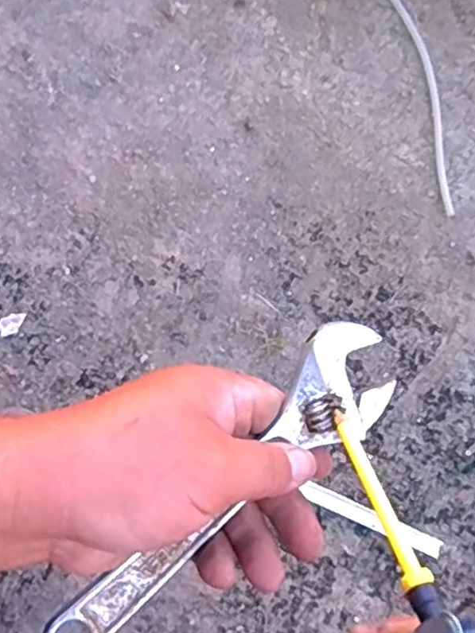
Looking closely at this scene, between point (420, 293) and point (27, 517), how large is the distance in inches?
24.94

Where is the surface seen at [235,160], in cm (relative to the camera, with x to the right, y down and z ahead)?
(-0.3, -19.5, 79.2)

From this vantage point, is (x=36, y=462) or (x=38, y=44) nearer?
(x=36, y=462)

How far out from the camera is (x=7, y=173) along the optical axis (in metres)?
0.773

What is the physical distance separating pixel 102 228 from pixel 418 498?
1.592 feet

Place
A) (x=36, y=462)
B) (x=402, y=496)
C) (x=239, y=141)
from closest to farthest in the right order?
(x=36, y=462)
(x=402, y=496)
(x=239, y=141)

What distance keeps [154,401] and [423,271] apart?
1.973ft

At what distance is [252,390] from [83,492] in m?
0.089

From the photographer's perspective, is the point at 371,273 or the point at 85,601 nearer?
the point at 85,601

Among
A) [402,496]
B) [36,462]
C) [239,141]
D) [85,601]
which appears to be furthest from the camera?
[239,141]

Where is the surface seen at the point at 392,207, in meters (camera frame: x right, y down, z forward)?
(0.193, -0.136, 0.794)

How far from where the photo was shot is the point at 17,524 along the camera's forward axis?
0.227 meters

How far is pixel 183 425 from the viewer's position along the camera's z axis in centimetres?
24.3

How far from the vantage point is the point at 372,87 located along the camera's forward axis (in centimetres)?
82.7

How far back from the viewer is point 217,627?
2.218 ft

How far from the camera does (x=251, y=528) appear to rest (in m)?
0.280

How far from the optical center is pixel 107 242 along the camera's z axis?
0.762 meters

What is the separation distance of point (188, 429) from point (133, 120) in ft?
2.072

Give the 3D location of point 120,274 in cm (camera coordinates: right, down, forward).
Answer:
(-14.0, -5.0, 75.7)

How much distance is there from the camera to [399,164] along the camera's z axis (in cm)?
80.7

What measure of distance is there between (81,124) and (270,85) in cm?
24.4

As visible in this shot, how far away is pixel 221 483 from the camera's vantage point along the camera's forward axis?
0.797 feet

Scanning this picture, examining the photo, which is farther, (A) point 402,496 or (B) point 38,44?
(B) point 38,44
